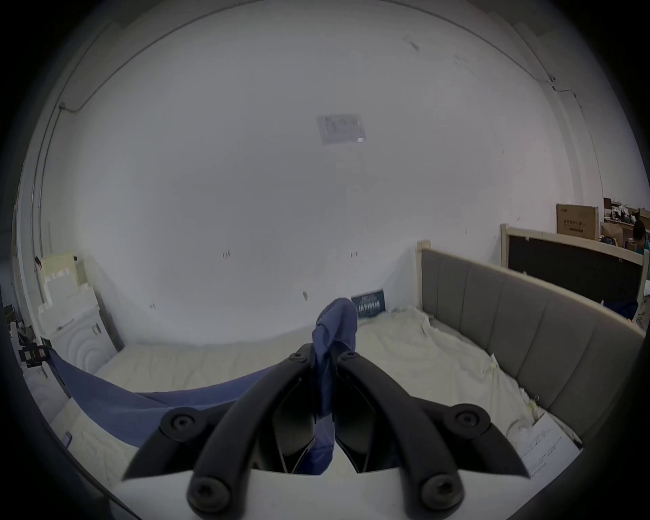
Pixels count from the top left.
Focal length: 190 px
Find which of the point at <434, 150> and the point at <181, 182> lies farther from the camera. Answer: My answer is the point at <434, 150>.
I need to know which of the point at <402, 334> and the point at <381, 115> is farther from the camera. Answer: The more distant is the point at <381, 115>.
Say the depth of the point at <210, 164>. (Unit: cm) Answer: Close to 75.3 cm.
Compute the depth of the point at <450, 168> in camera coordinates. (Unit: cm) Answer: 90.1 cm from the camera.
